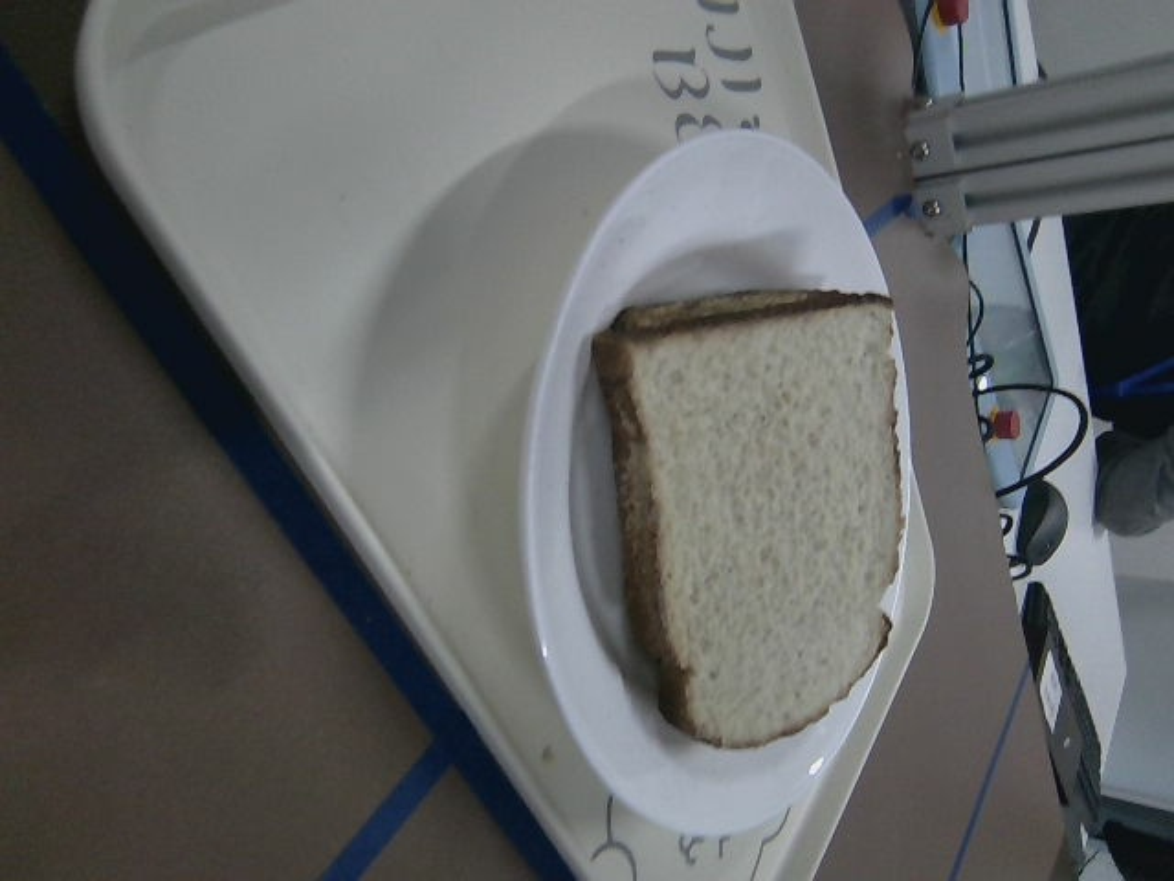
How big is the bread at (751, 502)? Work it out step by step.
True size ≈ 13.8 cm
Edge pixels: (739, 295), (766, 740)
Size in pixels = √((766 − 739)² + (740 − 295)²) = 446 px
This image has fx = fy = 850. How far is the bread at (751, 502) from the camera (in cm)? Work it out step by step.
Distance from the camera = focal length × true size ÷ size in pixels = 850 × 13.8 ÷ 446 = 26.3 cm
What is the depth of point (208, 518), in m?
0.18
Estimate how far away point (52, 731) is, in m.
0.16
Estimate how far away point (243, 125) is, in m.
0.18
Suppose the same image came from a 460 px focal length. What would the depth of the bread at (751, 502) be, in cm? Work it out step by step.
Distance from the camera = focal length × true size ÷ size in pixels = 460 × 13.8 ÷ 446 = 14.2 cm
